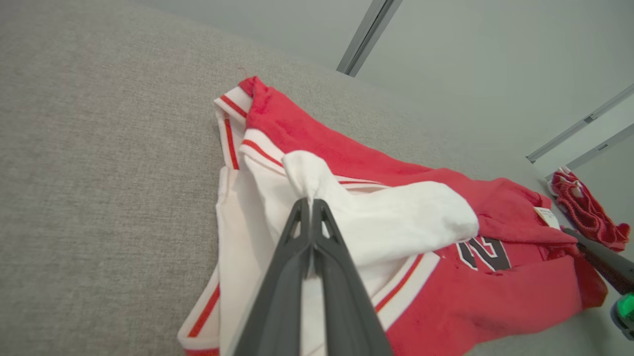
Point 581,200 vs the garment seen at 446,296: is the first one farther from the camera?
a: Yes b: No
a: Yes
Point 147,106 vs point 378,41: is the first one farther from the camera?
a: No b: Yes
a: No
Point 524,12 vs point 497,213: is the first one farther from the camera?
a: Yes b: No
a: Yes
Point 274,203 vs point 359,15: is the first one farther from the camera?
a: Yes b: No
b: No
